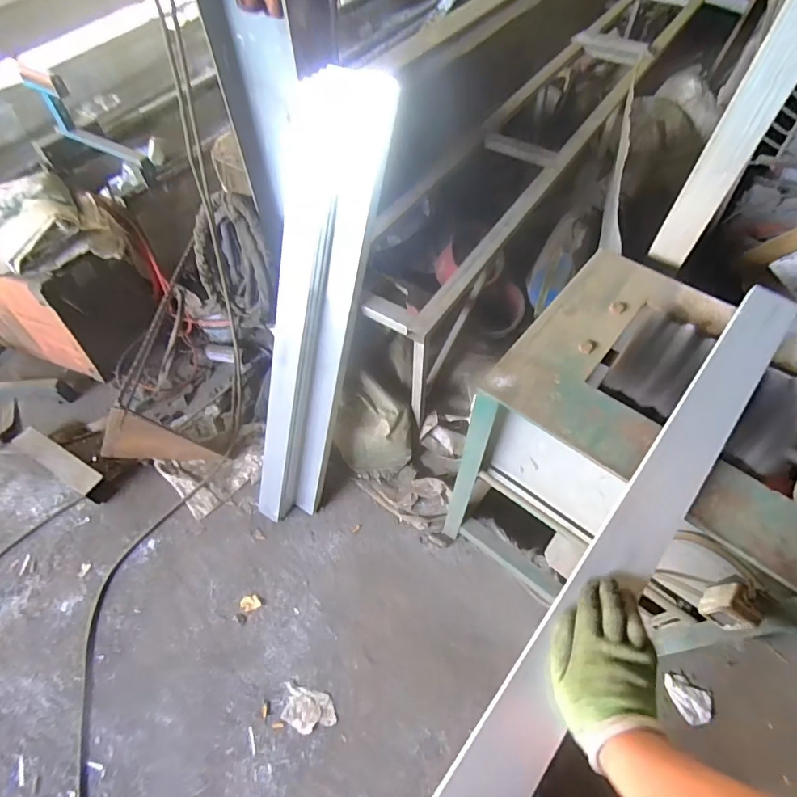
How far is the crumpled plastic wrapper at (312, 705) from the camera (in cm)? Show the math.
Endpoints: (280, 716), (337, 716)
Real span ≈ 14.5 cm
Span in the image = 337 − 280 = 57 px
Focal length ≈ 460 px
Depth = focal length × real span / span in the image = 460 × 14.5 / 57 = 117.0 cm
